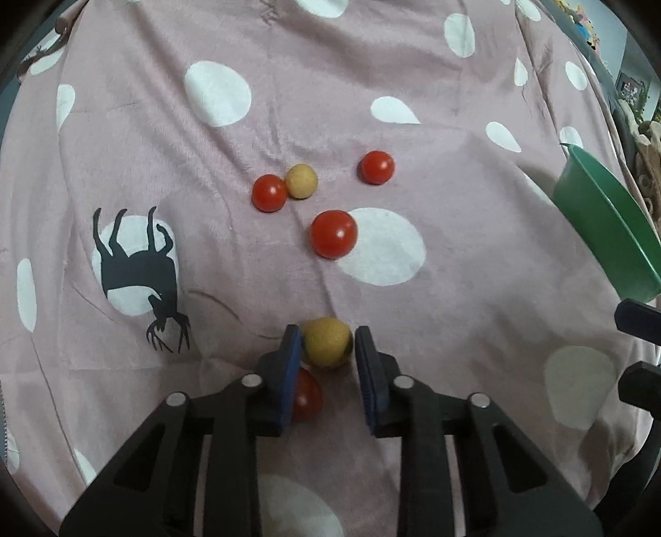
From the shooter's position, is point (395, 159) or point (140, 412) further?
point (395, 159)

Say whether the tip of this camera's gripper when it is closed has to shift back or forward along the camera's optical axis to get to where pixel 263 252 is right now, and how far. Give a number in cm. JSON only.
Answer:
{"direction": "forward", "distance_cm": 3.6}

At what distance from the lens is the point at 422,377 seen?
12.1 centimetres

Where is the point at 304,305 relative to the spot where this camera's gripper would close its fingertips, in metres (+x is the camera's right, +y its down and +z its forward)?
(-0.015, -0.014, 0.015)

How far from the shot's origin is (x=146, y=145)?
13.6 cm

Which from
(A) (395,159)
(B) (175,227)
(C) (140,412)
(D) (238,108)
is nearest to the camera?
(C) (140,412)

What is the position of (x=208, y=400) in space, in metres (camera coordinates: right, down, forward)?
(-0.041, 0.044, 0.069)

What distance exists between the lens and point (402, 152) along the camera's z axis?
215mm

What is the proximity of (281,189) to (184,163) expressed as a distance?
7.7 cm

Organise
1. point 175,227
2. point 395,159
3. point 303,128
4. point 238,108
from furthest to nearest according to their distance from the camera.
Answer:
point 395,159
point 303,128
point 238,108
point 175,227

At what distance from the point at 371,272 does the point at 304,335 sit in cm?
6.5

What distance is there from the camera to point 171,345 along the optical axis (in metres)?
0.119

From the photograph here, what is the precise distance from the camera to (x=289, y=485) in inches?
3.15

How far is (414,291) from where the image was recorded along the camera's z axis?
152 mm

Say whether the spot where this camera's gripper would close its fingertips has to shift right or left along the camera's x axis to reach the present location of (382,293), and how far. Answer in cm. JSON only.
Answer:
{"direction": "right", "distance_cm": 3.2}

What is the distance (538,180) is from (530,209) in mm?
130

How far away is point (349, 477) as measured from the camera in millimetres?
89

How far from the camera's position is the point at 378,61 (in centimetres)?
20.6

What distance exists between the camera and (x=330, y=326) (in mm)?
113

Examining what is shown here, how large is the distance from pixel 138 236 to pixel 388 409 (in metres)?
0.171

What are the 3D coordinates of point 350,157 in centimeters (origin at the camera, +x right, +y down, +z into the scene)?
(1.8, -9.9, 20.7)

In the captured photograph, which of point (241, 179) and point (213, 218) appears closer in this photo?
point (213, 218)

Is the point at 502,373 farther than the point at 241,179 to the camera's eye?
No

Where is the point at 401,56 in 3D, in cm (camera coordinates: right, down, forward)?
(8.2, -24.6, 20.6)

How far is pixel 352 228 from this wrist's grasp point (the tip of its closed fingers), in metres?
0.066

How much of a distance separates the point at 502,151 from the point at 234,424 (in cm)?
40.5

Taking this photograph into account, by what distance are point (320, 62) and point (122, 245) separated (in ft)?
0.807
